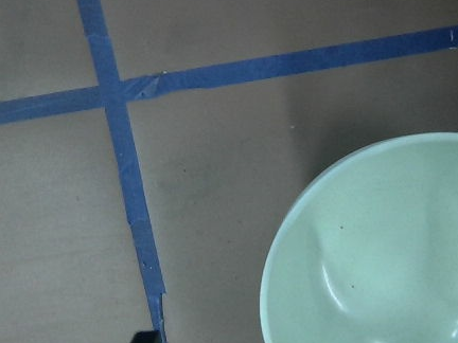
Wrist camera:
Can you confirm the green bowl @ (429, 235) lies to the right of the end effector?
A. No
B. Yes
B.
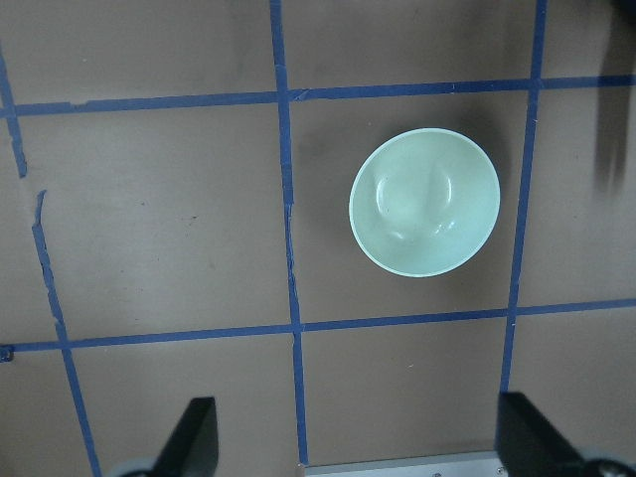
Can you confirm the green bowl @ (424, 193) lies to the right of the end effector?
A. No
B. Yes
B.
